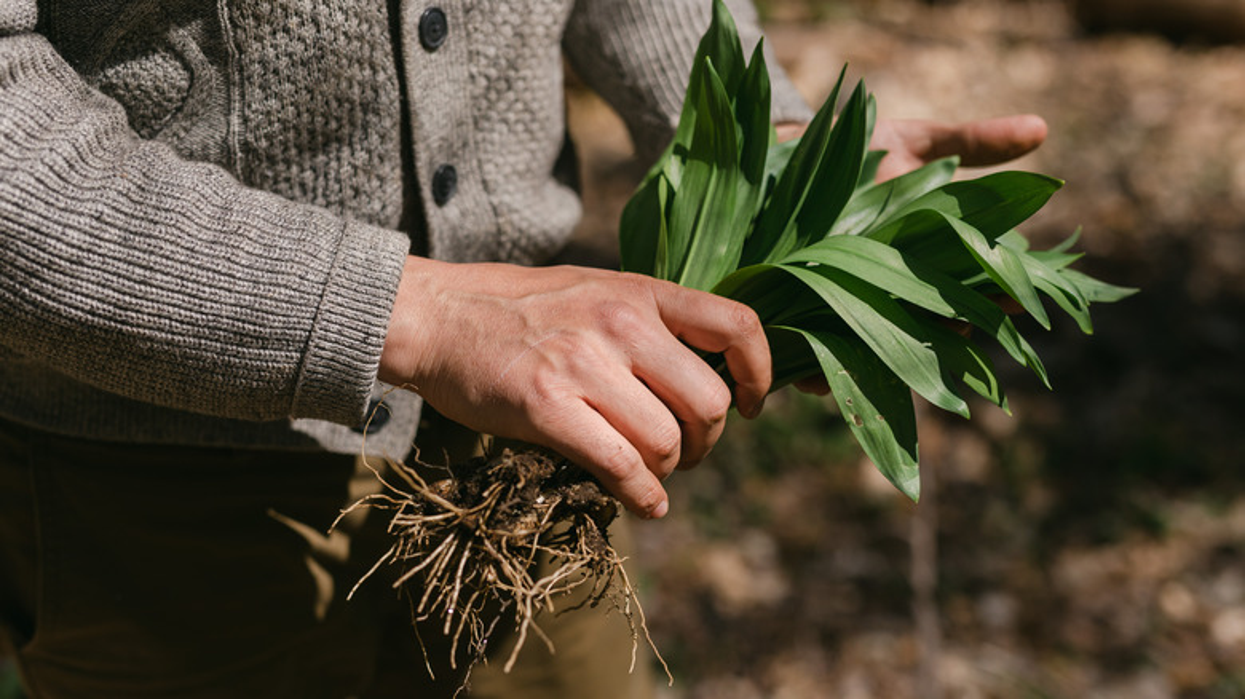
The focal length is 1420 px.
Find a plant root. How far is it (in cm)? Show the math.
Pixel: (501, 548)
Opposite edges: (339, 519), (626, 573)
Size in the image = sqrt((626 - 339)^2 + (573 - 519)^2) = 292 px
Real size ≈ 11.2 cm
Depth = focal length * real size / size in the image = 1420 * 11.2 / 292 = 54.5 cm
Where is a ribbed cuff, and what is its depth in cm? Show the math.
Pixel: (350, 326)
Opposite edges: (323, 418), (379, 229)
Size in the image = sqrt((379 - 323)^2 + (418 - 229)^2) = 197 px
Real size ≈ 6.8 cm
Depth = focal length * real size / size in the image = 1420 * 6.8 / 197 = 49.0 cm
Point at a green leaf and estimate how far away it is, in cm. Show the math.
Pixel: (920, 288)
Opposite edges: (818, 243), (1044, 371)
Size in the image = sqrt((1044 - 818)^2 + (371 - 243)^2) = 260 px
Real size ≈ 10.1 cm
Depth = focal length * real size / size in the image = 1420 * 10.1 / 260 = 55.2 cm
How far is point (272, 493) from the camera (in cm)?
61.9
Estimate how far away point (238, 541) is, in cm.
61.4
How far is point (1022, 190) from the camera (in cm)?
55.5
